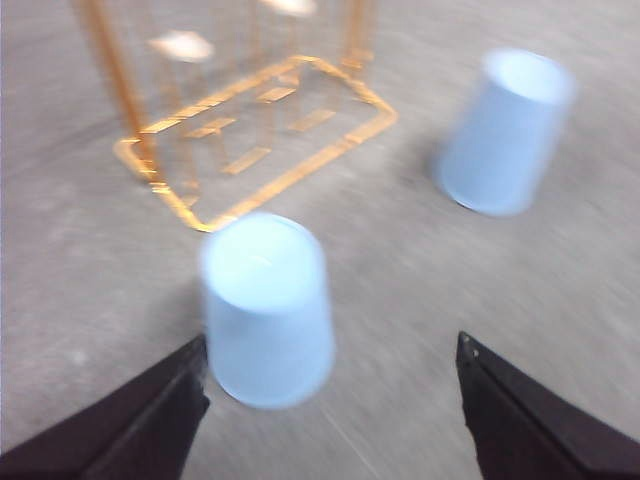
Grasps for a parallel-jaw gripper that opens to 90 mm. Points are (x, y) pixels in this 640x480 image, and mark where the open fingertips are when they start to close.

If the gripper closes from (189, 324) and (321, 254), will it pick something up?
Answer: Yes

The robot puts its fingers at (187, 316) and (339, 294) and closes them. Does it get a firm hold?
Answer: Yes

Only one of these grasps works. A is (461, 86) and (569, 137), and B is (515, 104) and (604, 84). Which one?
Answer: A

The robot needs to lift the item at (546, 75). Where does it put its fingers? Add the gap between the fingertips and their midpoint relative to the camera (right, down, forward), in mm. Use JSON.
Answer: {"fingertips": [[459, 93], [566, 134]], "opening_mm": 83, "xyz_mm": [134, -95, 344]}

